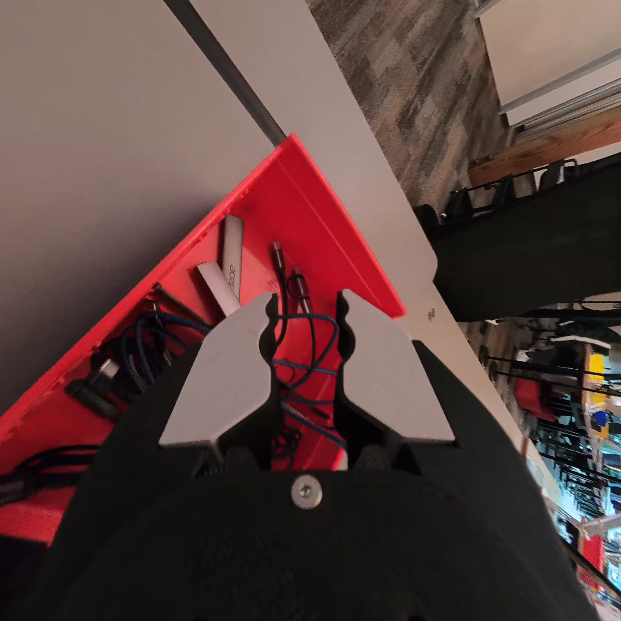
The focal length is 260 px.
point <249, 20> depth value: 27.4 centimeters
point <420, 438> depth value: 6.4 centimeters
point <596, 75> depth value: 245.4 centimeters
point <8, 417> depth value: 10.6 centimeters
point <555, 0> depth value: 225.7 centimeters
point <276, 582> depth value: 4.0 centimeters
